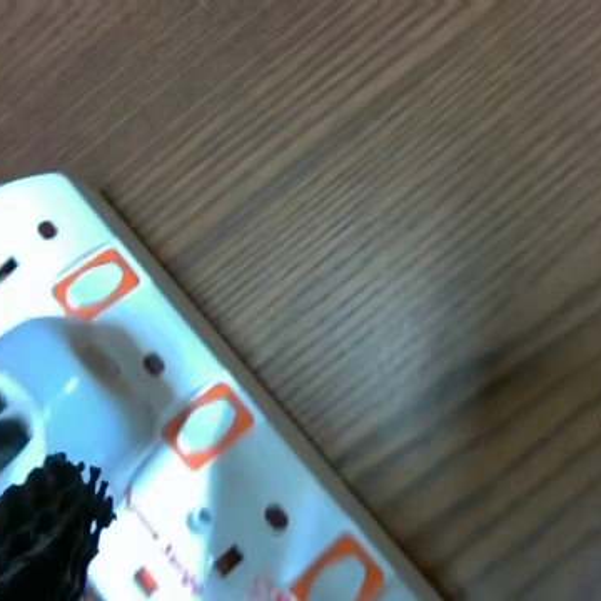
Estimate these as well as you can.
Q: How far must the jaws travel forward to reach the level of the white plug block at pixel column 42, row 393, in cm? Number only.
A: 3.1
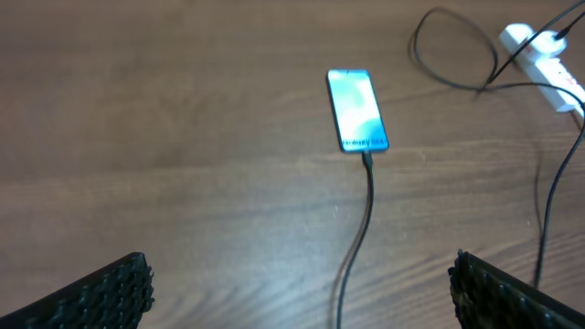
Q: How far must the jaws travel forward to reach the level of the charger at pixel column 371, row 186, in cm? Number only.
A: 29.6
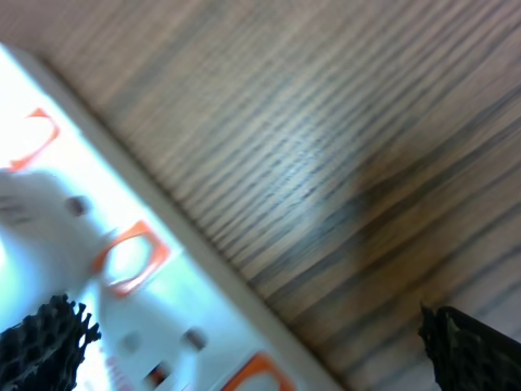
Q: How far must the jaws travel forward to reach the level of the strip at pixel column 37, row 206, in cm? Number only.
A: 1.6
